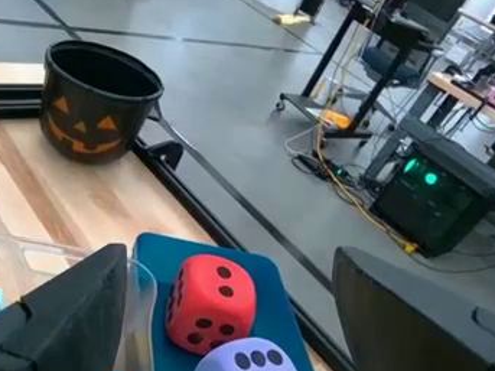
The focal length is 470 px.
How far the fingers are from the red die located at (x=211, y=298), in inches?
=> 15.2 in
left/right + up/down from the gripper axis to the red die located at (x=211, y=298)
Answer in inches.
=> right by 0.5 in and down by 8.8 in
